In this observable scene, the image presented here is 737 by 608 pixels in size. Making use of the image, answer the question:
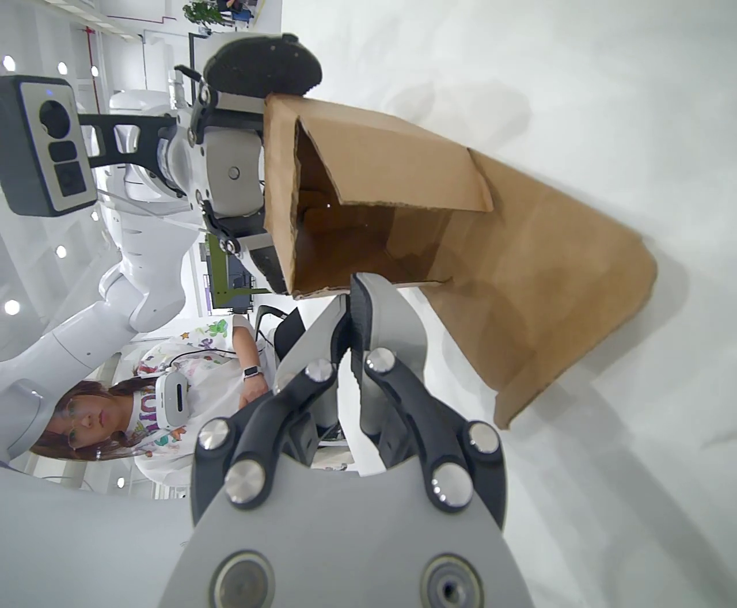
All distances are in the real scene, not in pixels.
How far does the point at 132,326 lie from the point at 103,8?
5720 millimetres

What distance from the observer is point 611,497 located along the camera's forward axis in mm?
81

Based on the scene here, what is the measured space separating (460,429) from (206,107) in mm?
187

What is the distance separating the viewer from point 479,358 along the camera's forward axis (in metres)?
0.128

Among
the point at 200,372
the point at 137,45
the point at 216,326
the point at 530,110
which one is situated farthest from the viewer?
the point at 137,45

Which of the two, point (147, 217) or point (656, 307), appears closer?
point (656, 307)

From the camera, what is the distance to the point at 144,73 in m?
3.980

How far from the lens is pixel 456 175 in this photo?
11.7cm

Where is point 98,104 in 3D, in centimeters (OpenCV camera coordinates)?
(-451.7, -302.7, 422.3)

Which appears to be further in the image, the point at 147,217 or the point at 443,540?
the point at 147,217

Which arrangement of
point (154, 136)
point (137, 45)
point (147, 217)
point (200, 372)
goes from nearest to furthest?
point (154, 136) → point (147, 217) → point (200, 372) → point (137, 45)

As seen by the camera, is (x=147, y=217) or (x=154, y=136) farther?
(x=147, y=217)

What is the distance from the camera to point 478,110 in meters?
0.121

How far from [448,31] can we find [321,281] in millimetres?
141

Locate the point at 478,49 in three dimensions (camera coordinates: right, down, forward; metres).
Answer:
(0.050, -0.105, 0.118)

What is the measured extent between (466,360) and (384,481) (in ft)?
0.312

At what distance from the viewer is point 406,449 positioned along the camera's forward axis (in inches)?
2.85

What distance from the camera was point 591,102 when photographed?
0.081 meters

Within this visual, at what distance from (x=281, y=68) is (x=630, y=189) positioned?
6.11 inches

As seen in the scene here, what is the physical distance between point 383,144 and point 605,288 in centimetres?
9.2

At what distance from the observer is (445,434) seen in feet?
0.220

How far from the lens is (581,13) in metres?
0.079

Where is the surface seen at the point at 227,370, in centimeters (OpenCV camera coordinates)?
(-41.5, 25.6, 81.2)
